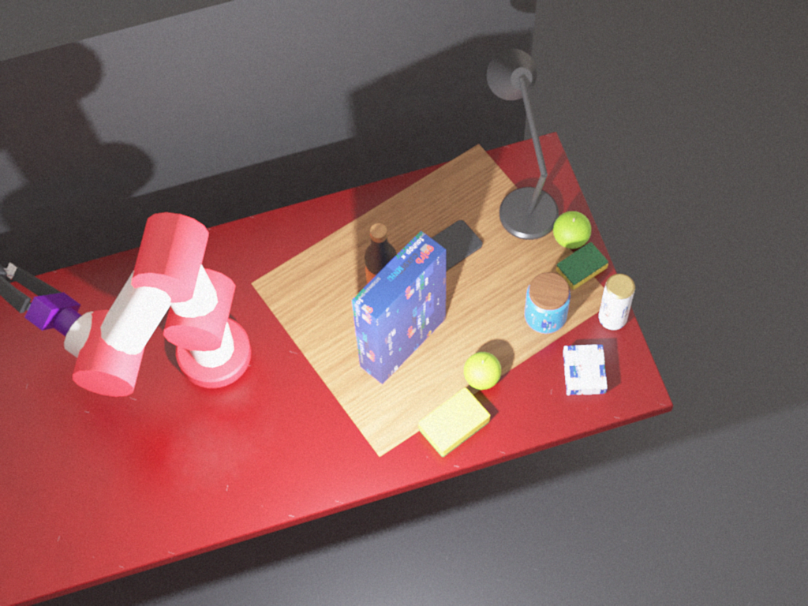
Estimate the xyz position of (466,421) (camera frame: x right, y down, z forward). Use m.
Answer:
(0.114, 0.216, 2.657)

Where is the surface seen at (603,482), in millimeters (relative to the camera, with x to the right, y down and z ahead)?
(447, 403, 3277)

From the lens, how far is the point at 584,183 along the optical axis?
363.0cm

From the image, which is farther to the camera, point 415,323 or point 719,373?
point 719,373

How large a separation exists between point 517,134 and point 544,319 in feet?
2.345

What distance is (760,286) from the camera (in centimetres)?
348.9

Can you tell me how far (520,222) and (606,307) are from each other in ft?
0.884

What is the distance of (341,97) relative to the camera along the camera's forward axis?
2966 millimetres

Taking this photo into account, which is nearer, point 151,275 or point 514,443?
point 151,275

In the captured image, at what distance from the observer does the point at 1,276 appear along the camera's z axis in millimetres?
2562

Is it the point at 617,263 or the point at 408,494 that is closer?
the point at 408,494

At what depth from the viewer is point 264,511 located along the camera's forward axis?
262.4 cm

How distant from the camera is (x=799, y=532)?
3214 mm

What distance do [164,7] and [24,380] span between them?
58.66 inches

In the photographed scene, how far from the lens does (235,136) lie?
297.1 cm

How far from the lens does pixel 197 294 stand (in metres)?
2.483

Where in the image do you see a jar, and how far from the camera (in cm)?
[547,302], 267.8 cm

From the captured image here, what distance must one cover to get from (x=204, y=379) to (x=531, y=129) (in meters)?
0.756
